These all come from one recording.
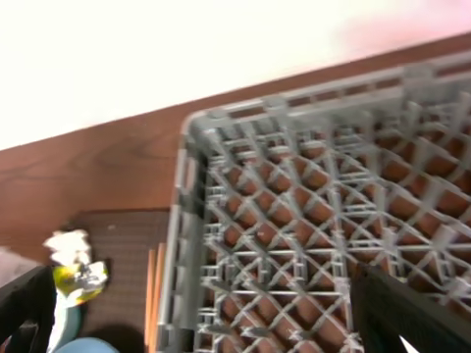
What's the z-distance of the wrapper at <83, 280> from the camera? 549 mm.
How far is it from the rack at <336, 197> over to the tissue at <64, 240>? 507 mm.
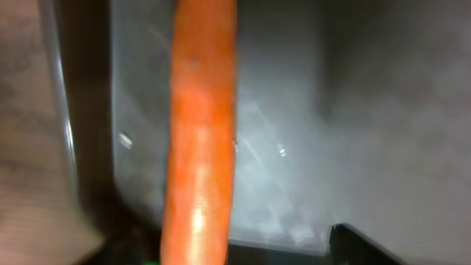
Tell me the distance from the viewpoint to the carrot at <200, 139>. 89 mm.
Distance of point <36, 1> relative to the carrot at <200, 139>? 73 mm.
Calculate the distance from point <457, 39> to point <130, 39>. 116 mm.
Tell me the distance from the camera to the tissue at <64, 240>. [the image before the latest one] 598 mm.
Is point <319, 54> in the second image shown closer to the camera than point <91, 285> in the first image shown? Yep.
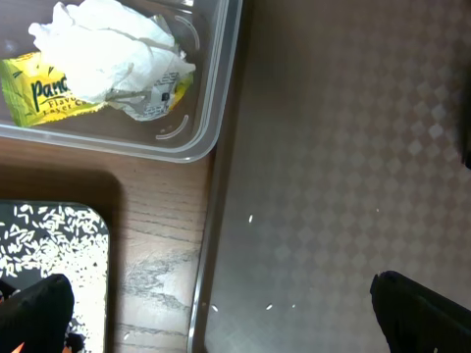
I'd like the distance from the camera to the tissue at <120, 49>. 209 mm.
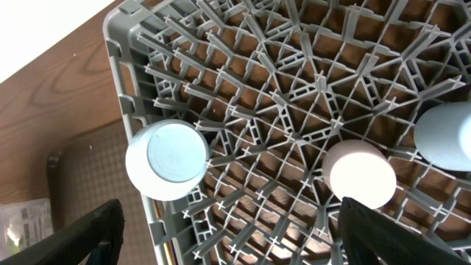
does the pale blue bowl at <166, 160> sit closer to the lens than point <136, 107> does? Yep.
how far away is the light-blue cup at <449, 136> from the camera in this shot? 214 mm.
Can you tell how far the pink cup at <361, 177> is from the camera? 228 mm.
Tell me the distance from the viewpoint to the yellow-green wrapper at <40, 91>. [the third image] 228 mm.
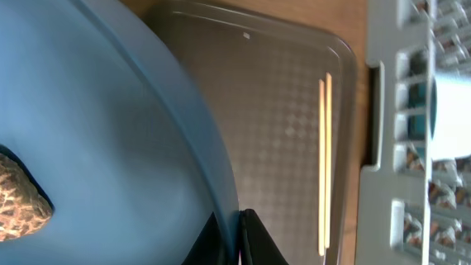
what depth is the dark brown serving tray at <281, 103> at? 363 mm.
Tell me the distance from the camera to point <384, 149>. 353 mm.
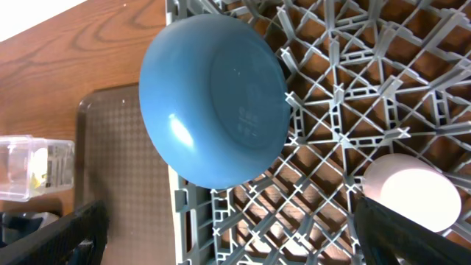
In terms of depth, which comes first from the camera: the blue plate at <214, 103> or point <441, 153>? The blue plate at <214, 103>.
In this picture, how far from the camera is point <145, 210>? 461 mm.
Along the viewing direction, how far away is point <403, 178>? 215 mm.
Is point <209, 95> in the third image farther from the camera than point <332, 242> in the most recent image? Nope.
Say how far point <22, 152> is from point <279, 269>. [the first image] 781 mm.
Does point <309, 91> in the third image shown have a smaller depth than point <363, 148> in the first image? Yep.
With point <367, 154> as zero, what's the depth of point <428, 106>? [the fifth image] -91 mm.
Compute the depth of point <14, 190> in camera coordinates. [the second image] 141 mm.
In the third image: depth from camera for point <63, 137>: 245 mm.
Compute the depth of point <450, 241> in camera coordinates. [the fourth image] 284 mm.
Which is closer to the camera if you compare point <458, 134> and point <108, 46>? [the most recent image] Point <458, 134>.
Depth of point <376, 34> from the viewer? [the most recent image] 311 mm.
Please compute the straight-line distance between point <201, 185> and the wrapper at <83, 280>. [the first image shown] 275 mm.
